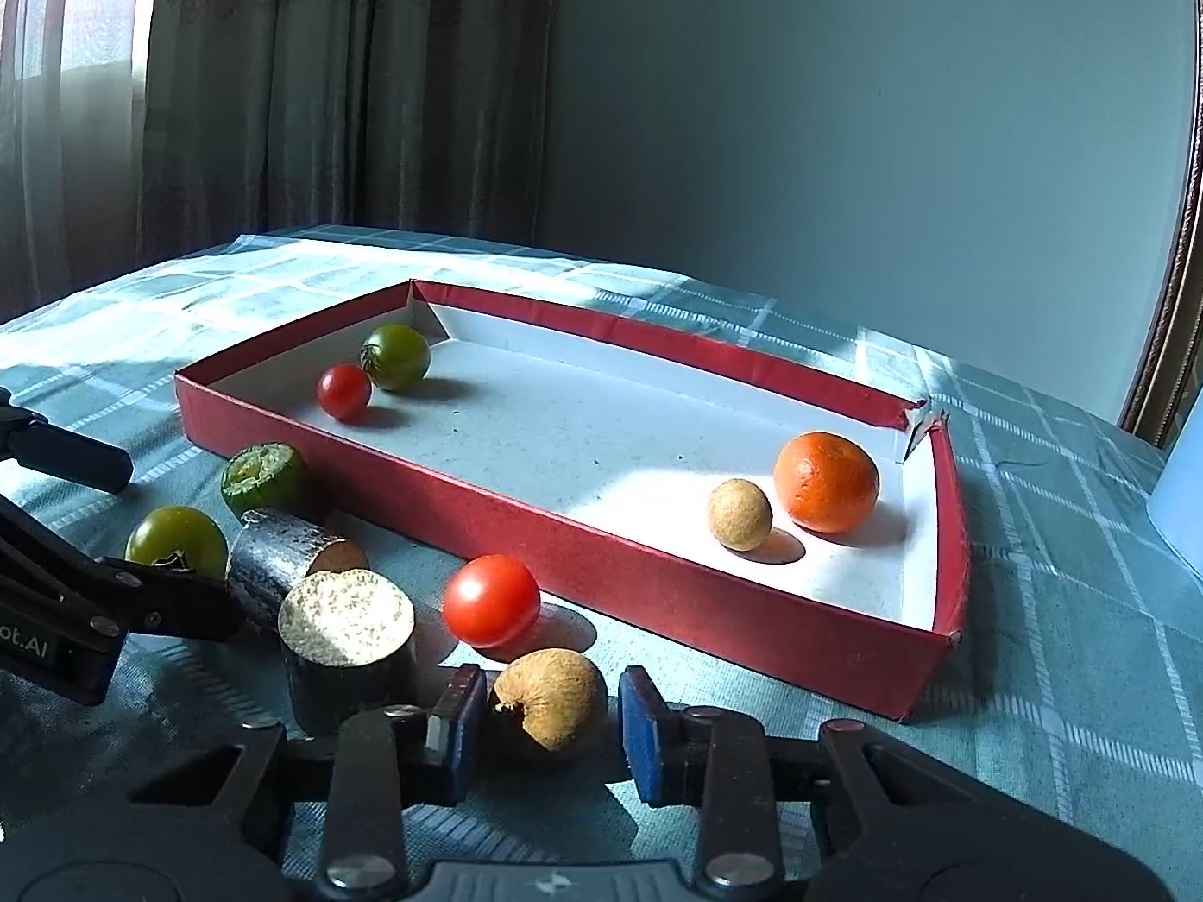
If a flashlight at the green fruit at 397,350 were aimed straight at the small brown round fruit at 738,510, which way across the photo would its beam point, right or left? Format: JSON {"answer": "right"}
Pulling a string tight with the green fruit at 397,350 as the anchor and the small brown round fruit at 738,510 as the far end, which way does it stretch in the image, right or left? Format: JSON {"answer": "right"}
